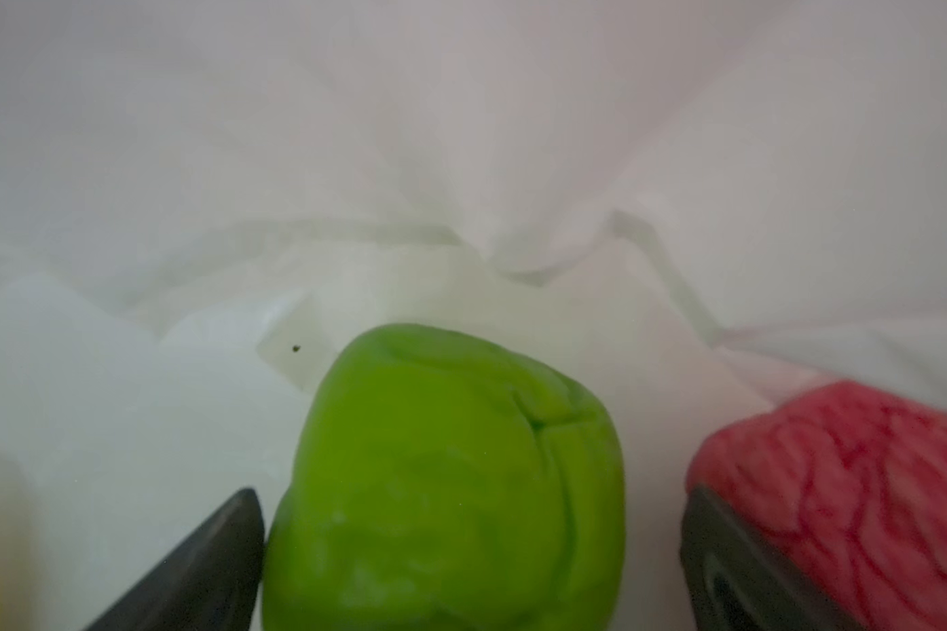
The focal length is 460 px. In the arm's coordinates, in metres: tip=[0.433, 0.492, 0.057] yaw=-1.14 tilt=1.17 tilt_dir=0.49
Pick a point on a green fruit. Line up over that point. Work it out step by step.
Green fruit: at (438, 456)
Where the gripper would land: (466, 513)
Offset right in the image ≈ -0.002 m
Offset up in the image ≈ 0.004 m
Image right, in the arm's axes = (cos(yaw), sin(yaw)) = (cos(-1.14), sin(-1.14)) = (0.418, -0.909)
Image up, in the arm's axes = (-sin(yaw), cos(yaw)) = (0.909, 0.418)
Move = offset right × image right + offset up × image up = -0.002 × (0.418, -0.909) + 0.004 × (0.909, 0.418) = (0.003, 0.003) m
Target = tip + move = (0.433, 0.492) + (0.003, 0.003) = (0.436, 0.495) m
Length of the move = √(0.003² + 0.003²) = 0.004 m
Lined up before the move (within 0.02 m)? 0.004 < 0.02, so yes
